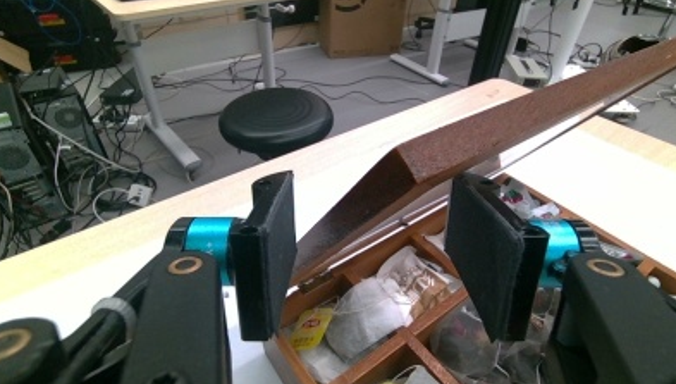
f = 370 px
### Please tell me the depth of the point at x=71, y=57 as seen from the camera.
89.2 in.

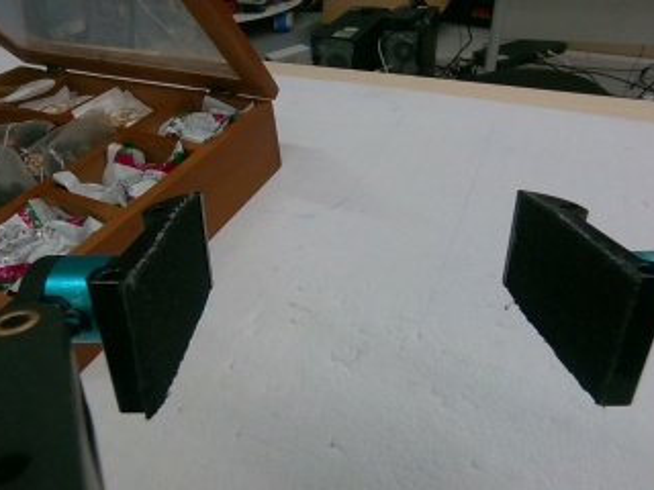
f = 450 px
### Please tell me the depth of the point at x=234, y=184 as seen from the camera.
10.8 in.

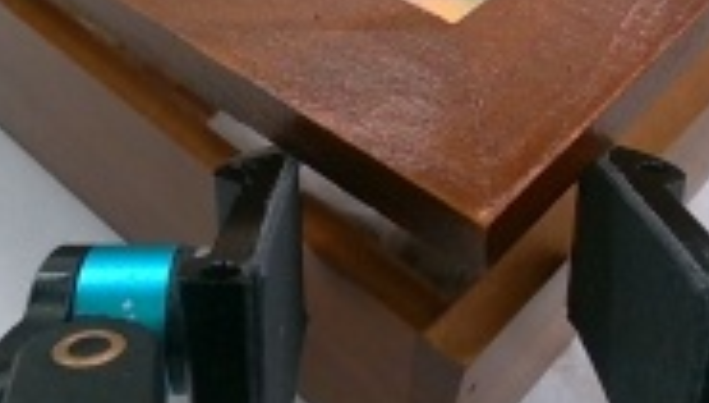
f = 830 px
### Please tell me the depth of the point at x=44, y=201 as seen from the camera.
7.0 in.

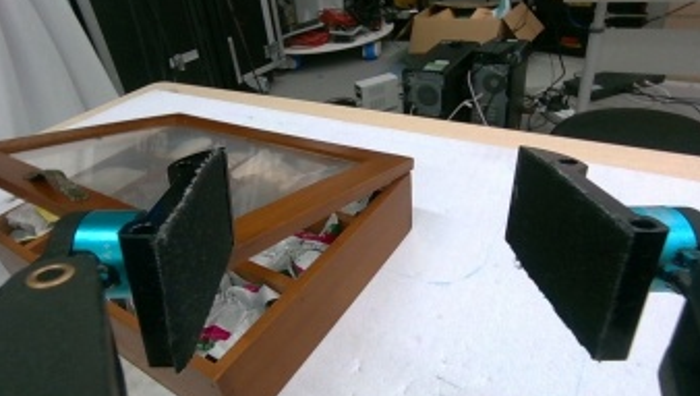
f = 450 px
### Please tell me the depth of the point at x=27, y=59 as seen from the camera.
60.9 in.

